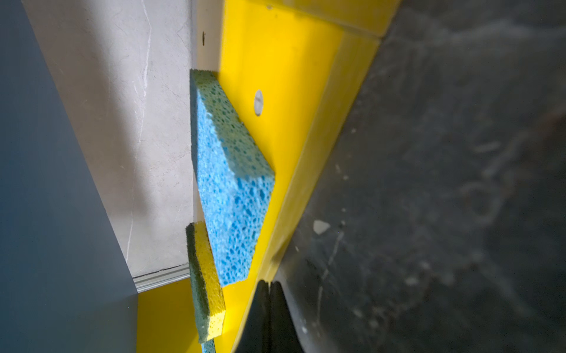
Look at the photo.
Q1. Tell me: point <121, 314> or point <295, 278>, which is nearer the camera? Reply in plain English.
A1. That's point <295, 278>.

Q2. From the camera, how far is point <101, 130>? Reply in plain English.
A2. About 36.4 cm.

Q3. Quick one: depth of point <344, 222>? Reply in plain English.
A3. About 6.4 cm from the camera.

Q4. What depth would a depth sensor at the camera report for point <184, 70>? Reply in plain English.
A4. Estimated at 35.5 cm.

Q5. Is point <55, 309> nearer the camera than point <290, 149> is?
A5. no

